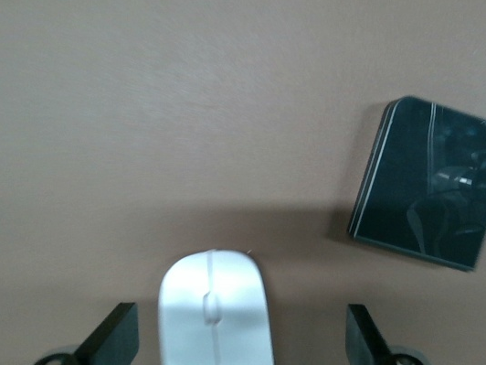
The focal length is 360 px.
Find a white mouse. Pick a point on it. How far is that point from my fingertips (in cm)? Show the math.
Where the fingertips would meet: at (242, 312), depth: about 16.4 cm
White mouse: at (214, 327), depth: about 19.1 cm
Forward = object depth - fingertip depth = 19.1 - 16.4 = 2.7 cm
Right of the fingertips: about -1.7 cm
Down from the fingertips: about 1.8 cm
Total distance = sqrt(forward^2 + right^2 + down^2) = sqrt(2.7^2 + (-1.7)^2 + 1.8^2) = 3.7 cm
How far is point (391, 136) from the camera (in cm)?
19.1
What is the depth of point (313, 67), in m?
0.203
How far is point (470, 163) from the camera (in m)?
0.192
